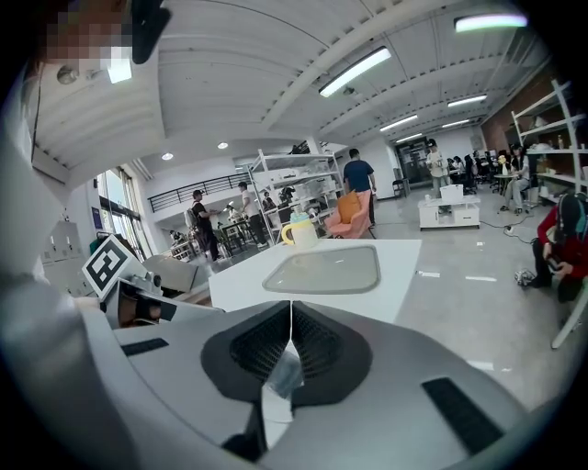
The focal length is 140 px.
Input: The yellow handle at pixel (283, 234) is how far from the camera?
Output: Around 29.1 inches
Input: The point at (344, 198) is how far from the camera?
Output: Around 89.1 inches
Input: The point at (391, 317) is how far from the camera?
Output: Around 7.6 inches
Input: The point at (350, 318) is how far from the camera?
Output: Around 2.8 inches
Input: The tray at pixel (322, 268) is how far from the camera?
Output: Around 17.5 inches
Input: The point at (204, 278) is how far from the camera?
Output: Around 91.7 inches
